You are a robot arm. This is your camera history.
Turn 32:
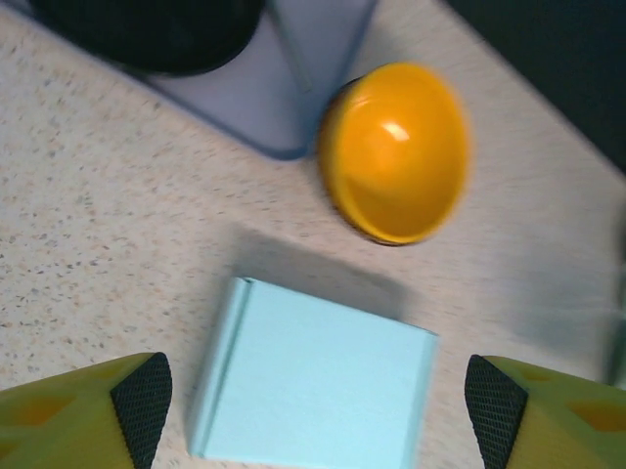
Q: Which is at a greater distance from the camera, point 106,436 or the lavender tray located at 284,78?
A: The lavender tray located at 284,78
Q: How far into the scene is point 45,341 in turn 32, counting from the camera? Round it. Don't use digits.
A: Twenty-two centimetres
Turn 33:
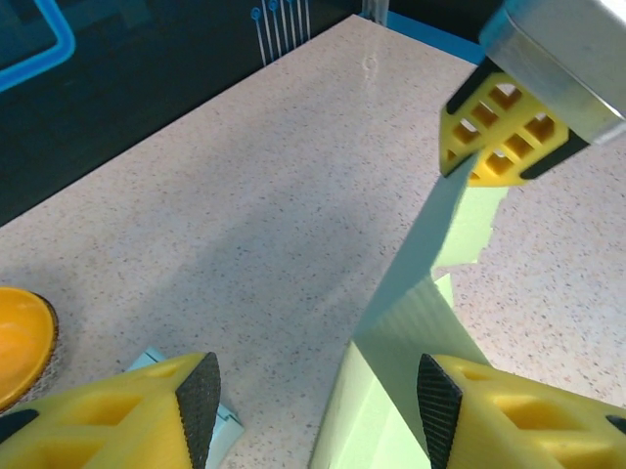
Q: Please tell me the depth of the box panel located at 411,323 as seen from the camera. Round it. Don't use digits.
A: Eleven centimetres
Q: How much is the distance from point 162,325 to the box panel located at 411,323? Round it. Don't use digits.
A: Thirty-five centimetres
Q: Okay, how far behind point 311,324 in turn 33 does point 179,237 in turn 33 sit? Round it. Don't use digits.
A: Seven centimetres
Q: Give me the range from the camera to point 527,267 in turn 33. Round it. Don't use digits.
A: Forty-one centimetres
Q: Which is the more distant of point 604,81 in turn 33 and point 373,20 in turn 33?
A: Point 373,20 in turn 33
